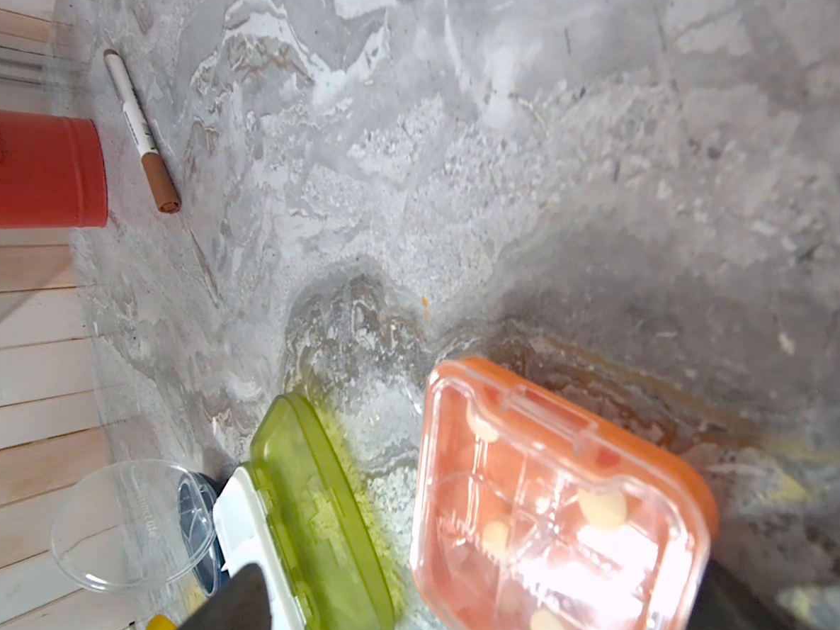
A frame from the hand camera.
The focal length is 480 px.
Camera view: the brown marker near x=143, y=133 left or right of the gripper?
Left
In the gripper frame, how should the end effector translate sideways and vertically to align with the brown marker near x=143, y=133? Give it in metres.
Left 0.216 metres; up 0.052 metres
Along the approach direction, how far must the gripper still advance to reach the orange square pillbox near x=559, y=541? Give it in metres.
0.006 metres
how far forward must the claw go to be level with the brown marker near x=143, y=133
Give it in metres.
0.252 metres
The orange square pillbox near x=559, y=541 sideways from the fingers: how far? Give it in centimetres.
Right 1.5 centimetres
